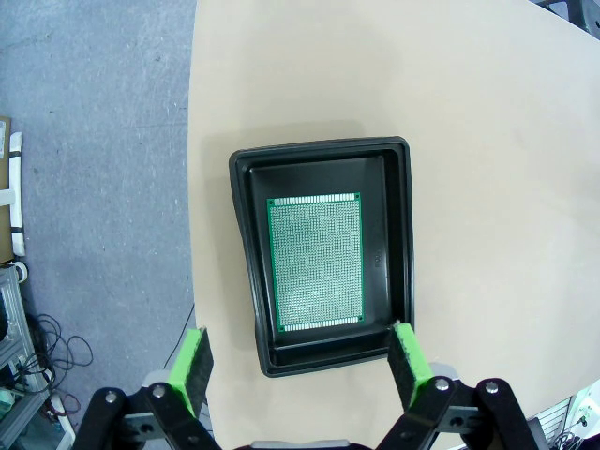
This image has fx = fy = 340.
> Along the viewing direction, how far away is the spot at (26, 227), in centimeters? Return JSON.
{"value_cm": 100.8}
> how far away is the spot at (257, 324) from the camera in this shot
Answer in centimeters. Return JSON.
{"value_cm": 26.1}
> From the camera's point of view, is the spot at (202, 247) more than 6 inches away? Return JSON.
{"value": true}
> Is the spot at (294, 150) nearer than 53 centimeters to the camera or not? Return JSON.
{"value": true}
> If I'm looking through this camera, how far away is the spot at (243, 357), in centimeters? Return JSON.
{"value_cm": 29.6}
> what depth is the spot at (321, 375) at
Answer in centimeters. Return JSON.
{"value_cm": 31.1}
